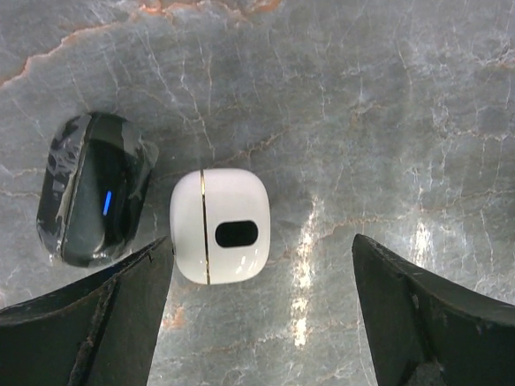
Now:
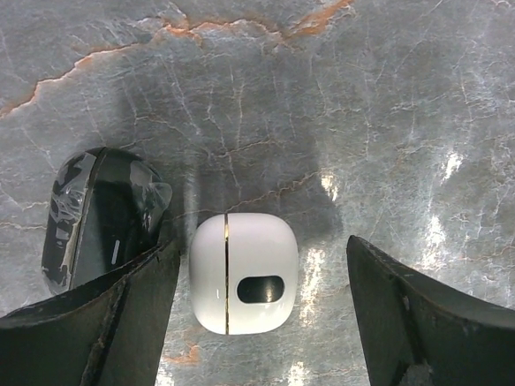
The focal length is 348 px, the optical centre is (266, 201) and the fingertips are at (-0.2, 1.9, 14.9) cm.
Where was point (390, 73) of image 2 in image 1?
[337, 43]
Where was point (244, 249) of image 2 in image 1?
[219, 198]
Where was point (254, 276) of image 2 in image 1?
[230, 221]
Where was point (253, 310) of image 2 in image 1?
[232, 263]
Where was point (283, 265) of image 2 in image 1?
[255, 211]
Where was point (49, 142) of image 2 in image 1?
[38, 112]
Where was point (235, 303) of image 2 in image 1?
[214, 251]
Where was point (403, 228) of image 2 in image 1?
[363, 182]
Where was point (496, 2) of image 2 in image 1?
out of view
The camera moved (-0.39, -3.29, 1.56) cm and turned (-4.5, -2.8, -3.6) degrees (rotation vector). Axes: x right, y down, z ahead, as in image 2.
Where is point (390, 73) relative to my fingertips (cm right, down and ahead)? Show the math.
In image 1: (337, 43)
Lens distortion: small
With the camera's turn undone = (337, 43) rotated by (4.5, 2.8, 3.6) degrees = (369, 12)
Disparity in y = 12 - 73 = -61 px
Pixels from centre = 12 - 201 = -189 px
Depth = (focal length * move down - pixels from centre * move ahead) / disparity = (348 * (-3.29) - (-189) * 1.56) / (-61) = (-1144.92 - (-294.84)) / (-61) = -850.08 / (-61) = 13.9 cm
Right of the camera = (x - centre x) * depth / focal length = (390 - 266) * 13.9 / 348 = 5.0 cm
Down from the camera = (y - centre y) * depth / focal length = (73 - 201) * 13.9 / 348 = -5.1 cm
From the fingertips = (right, down, depth) - fingertips = (5.0, -5.1, 13.9) - (-0.2, 1.9, 14.9) = (5.2, -7.0, -1.0) cm
Would closing now pinch that exact spot? no
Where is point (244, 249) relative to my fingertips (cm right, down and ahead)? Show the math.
In image 1: (219, 198)
Lens distortion: small
With the camera's turn undone = (219, 198) rotated by (4.5, 2.8, 3.6) degrees = (237, 168)
Disparity in y = 168 - 249 = -81 px
Pixels from centre = 168 - 201 = -33 px
Depth = (focal length * move down - pixels from centre * move ahead) / disparity = (348 * (-3.29) - (-33) * 1.56) / (-81) = (-1144.92 - (-51.48)) / (-81) = -1093.44 / (-81) = 13.5 cm
Right of the camera = (x - centre x) * depth / focal length = (244 - 266) * 13.5 / 348 = -0.9 cm
Down from the camera = (y - centre y) * depth / focal length = (249 - 201) * 13.5 / 348 = 1.9 cm
From the fingertips = (right, down, depth) - fingertips = (-0.9, 1.9, 13.5) - (-0.2, 1.9, 14.9) = (-0.7, 0.0, -1.4) cm
Would closing now pinch that exact spot? maybe
